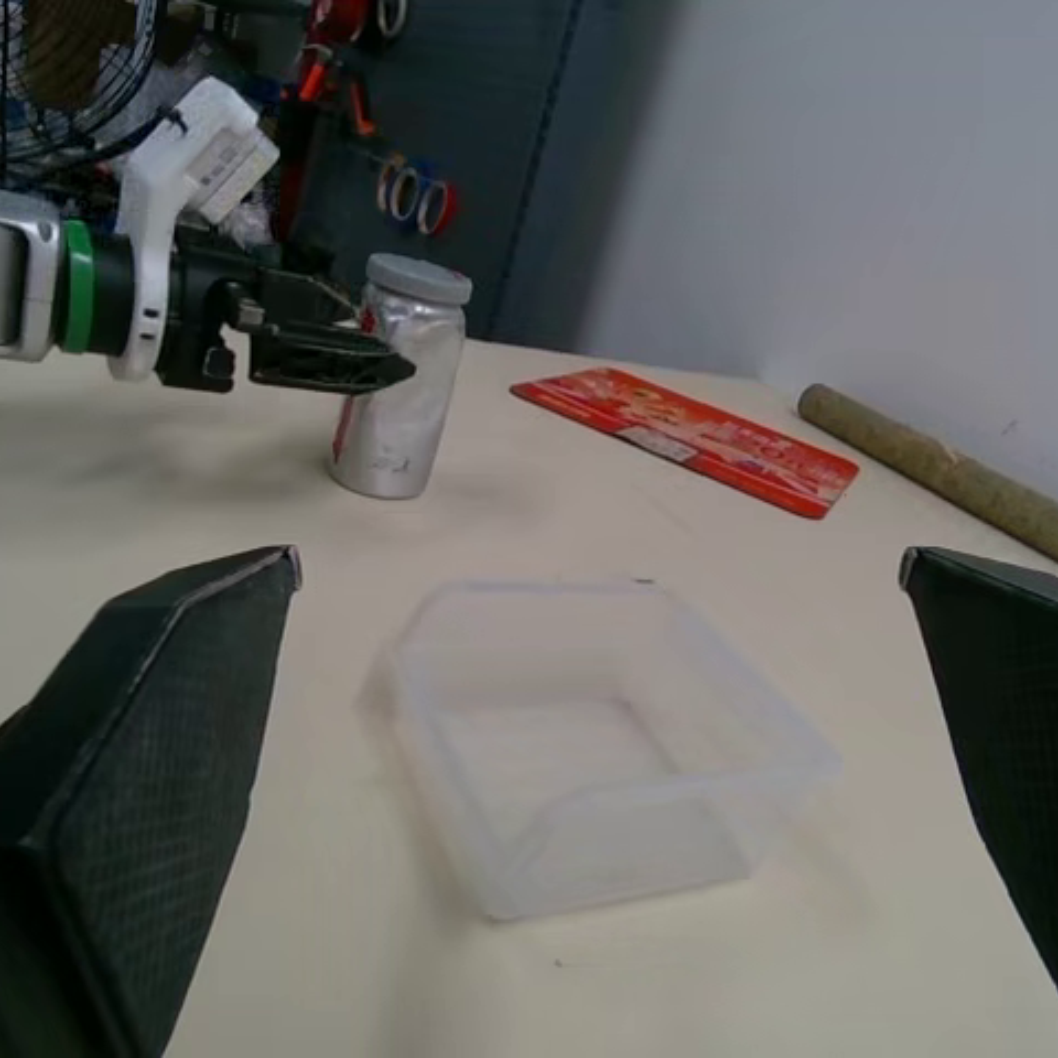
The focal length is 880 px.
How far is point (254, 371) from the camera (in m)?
0.360
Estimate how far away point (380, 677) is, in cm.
30.9
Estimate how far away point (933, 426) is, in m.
0.878
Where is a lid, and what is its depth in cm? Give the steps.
Position in the image: (413, 276)
Opposite edges: (366, 265), (471, 291)
Apparent span = √((471 - 366)² + (291 - 265)²) = 108 px
Real span ≈ 5.0 cm
Distance from the camera = focal length × real span / apparent span = 880 × 5.0 / 108 = 40.7 cm
